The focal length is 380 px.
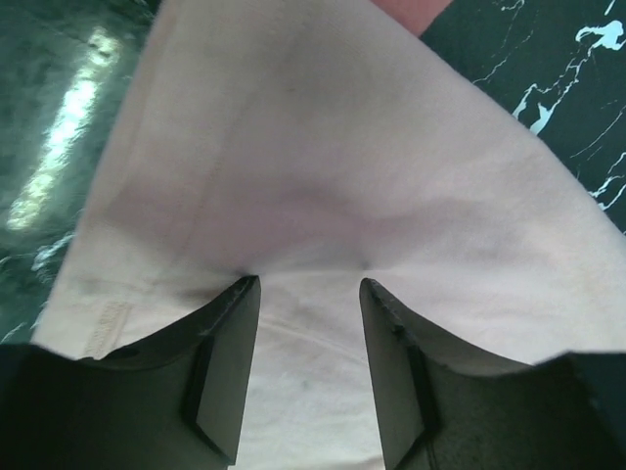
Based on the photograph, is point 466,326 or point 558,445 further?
point 466,326

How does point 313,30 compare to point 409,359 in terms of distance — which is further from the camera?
point 313,30

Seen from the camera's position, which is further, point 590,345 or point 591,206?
point 590,345

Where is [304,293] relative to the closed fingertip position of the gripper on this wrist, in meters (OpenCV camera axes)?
(-0.002, 0.004, 0.014)

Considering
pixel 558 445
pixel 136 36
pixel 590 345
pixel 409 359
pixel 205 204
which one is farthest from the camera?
pixel 590 345

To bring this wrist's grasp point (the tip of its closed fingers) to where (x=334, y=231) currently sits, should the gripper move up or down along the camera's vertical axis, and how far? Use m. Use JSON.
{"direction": "up", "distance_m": 0.022}

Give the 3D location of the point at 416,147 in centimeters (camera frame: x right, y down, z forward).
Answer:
(3.7, -3.4, 14.0)

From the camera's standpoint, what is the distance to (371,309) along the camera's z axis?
129mm

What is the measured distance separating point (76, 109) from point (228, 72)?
4.6 cm

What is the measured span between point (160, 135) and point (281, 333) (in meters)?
0.095

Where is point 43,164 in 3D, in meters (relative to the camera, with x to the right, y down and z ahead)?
(-0.084, -0.023, 0.117)

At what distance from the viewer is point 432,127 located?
13.8 cm

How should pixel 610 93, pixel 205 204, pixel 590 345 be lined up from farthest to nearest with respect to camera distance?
pixel 590 345 > pixel 610 93 > pixel 205 204

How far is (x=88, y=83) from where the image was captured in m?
0.110

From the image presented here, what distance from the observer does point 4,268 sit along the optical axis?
0.425ft

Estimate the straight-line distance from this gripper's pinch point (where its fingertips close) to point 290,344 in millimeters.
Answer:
38

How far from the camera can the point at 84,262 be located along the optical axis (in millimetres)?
133

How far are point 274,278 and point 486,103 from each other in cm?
10.5

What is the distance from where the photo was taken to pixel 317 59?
0.119 m

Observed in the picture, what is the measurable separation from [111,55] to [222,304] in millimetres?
78

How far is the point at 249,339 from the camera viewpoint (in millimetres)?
130

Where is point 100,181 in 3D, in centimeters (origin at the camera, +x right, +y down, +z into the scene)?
(-7.0, -1.9, 12.3)

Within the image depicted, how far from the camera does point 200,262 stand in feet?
0.473

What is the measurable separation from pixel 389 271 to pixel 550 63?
101 millimetres

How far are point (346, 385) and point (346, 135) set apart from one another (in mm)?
124

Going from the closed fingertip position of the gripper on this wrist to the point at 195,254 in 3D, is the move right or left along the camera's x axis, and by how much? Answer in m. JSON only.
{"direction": "left", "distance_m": 0.042}

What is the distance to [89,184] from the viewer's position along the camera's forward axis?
0.123 metres
